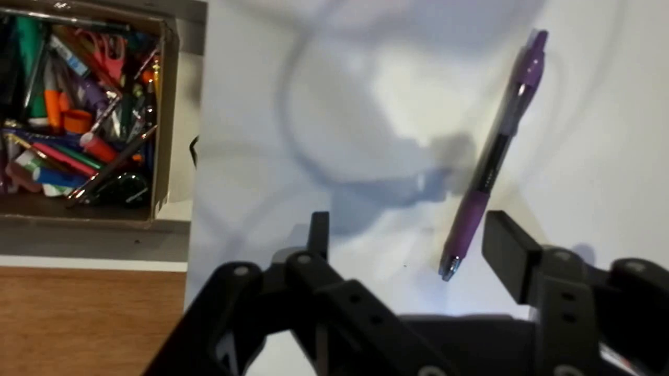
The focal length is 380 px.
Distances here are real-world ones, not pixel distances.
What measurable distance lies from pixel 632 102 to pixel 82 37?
1.729ft

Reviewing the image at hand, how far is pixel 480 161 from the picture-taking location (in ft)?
0.709

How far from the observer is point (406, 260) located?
0.221 meters

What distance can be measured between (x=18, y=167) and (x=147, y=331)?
648 mm

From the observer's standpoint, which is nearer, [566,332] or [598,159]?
[566,332]

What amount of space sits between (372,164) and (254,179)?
0.201 feet

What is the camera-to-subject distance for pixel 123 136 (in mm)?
463

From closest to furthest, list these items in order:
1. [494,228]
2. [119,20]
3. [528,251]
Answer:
[528,251]
[494,228]
[119,20]

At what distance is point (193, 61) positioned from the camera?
51.8 centimetres

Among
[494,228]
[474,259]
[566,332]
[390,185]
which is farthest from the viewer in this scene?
[474,259]

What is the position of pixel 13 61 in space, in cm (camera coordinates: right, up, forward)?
(-36.0, 14.3, 42.6)

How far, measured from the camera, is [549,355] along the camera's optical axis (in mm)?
73

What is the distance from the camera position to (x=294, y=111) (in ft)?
0.604

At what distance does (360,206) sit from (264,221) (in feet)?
0.167

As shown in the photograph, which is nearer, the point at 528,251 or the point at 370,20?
the point at 528,251

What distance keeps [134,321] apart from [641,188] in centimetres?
102.4

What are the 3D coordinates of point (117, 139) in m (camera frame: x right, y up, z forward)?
(-0.265, 0.061, 0.463)

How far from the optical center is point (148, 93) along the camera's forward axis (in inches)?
18.28

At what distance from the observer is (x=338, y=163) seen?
19.6 cm

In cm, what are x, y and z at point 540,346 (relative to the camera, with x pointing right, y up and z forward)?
(4.0, -3.1, 7.6)

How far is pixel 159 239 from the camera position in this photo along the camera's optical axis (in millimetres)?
513

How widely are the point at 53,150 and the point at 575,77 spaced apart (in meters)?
0.509

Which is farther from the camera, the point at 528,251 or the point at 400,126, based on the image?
the point at 400,126
